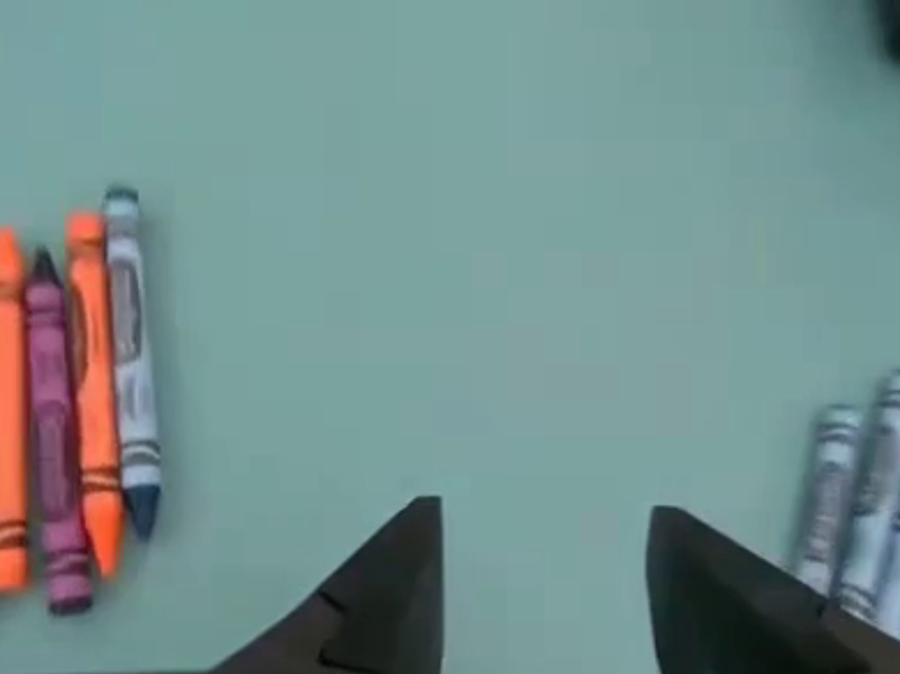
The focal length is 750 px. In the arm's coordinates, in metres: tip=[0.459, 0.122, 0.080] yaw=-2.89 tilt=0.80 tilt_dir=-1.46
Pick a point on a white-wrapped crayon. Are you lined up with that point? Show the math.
White-wrapped crayon: at (836, 430)
Going straight down, the gripper lands at: (479, 621)
Offset right in the image ≈ 0.098 m
Offset up in the image ≈ 0.053 m
Image right, in the arm's axes = (cos(yaw), sin(yaw)) = (cos(-2.89), sin(-2.89)) = (-0.969, -0.249)
Image up, in the arm's axes = (-sin(yaw), cos(yaw)) = (0.249, -0.969)
Move = offset right × image right + offset up × image up = 0.098 × (-0.969, -0.249) + 0.053 × (0.249, -0.969) = (-0.082, -0.076) m
New position = tip + move = (0.459, 0.122) + (-0.082, -0.076) = (0.377, 0.046) m
Distance to move = √((-0.082)² + (-0.076)²) = 0.112 m
Lined up (within 0.02 m)? 0.112 ≥ 0.02, so no
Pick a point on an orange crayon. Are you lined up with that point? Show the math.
Orange crayon: at (88, 225)
Going straight down, the gripper lands at: (479, 621)
Offset right in the image ≈ -0.104 m
Offset up in the image ≈ 0.092 m
Image right, in the arm's axes = (cos(yaw), sin(yaw)) = (cos(-2.89), sin(-2.89)) = (-0.969, -0.249)
Image up, in the arm's axes = (-sin(yaw), cos(yaw)) = (0.249, -0.969)
Move = offset right × image right + offset up × image up = -0.104 × (-0.969, -0.249) + 0.092 × (0.249, -0.969) = (0.124, -0.063) m
New position = tip + move = (0.459, 0.122) + (0.124, -0.063) = (0.583, 0.059) m
Distance to move = √(0.124² + (-0.063)²) = 0.139 m
Lined up (within 0.02 m)? 0.139 ≥ 0.02, so no
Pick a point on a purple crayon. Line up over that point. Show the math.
Purple crayon: at (51, 405)
Going straight down, the gripper lands at: (479, 621)
Offset right in the image ≈ -0.104 m
Offset up in the image ≈ 0.044 m
Image right, in the arm's axes = (cos(yaw), sin(yaw)) = (cos(-2.89), sin(-2.89)) = (-0.969, -0.249)
Image up, in the arm's axes = (-sin(yaw), cos(yaw)) = (0.249, -0.969)
Move = offset right × image right + offset up × image up = -0.104 × (-0.969, -0.249) + 0.044 × (0.249, -0.969) = (0.112, -0.017) m
New position = tip + move = (0.459, 0.122) + (0.112, -0.017) = (0.571, 0.105) m
Distance to move = √(0.112² + (-0.017)²) = 0.113 m
Lined up before the move (within 0.02 m)? 0.113 ≥ 0.02, so no
